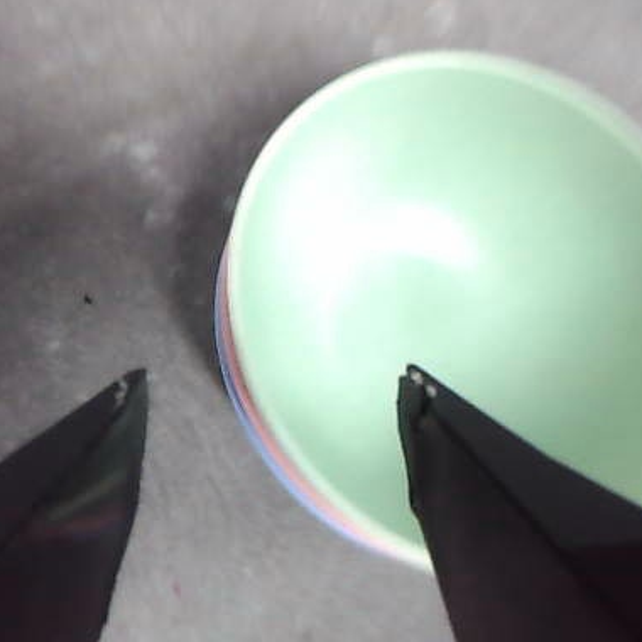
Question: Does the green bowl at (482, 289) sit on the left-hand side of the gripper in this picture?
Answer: No.

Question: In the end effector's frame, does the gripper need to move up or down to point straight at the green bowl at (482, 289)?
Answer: Down.

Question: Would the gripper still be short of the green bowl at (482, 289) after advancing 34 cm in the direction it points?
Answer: No.

